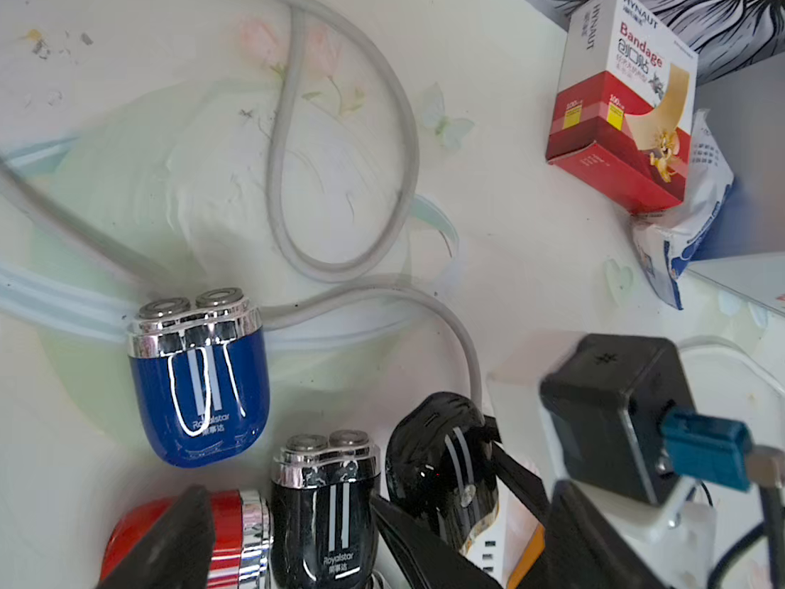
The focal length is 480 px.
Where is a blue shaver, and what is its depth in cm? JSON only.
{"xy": [199, 381], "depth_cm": 20.4}
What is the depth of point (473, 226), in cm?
33.1
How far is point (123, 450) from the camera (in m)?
0.221
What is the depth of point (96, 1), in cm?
23.9
